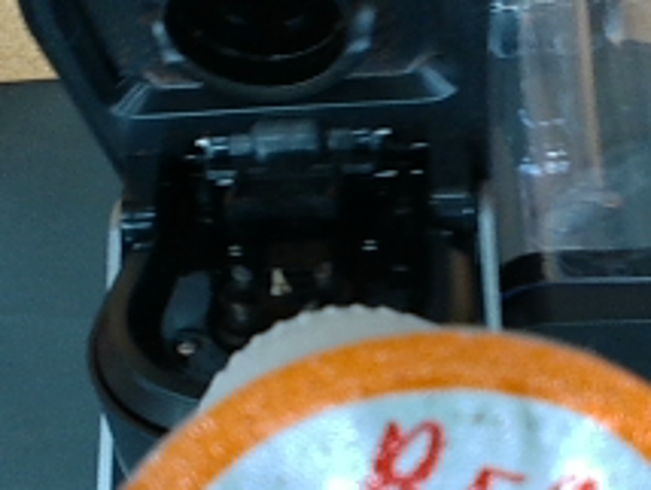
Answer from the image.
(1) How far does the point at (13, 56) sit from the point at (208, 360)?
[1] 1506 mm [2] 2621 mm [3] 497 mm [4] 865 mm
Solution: 3
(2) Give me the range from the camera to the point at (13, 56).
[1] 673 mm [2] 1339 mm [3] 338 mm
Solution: 1
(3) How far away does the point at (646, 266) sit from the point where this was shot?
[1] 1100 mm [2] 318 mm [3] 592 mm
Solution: 2
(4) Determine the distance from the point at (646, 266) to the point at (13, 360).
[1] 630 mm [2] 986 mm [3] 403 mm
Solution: 3
